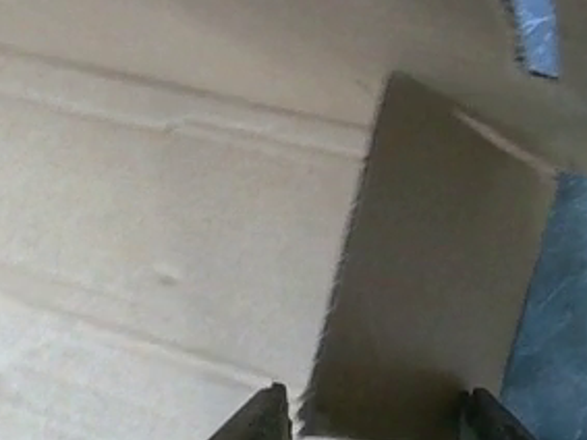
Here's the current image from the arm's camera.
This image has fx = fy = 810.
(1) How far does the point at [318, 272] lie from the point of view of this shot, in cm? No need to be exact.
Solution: about 17 centimetres
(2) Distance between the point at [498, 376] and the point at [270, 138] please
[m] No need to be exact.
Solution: about 0.07 metres
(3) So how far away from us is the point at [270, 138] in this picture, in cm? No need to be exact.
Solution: about 18 centimetres
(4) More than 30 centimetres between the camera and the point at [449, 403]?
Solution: no
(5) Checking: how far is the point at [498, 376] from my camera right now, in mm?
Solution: about 155 millimetres
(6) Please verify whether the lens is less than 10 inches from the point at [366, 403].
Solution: yes
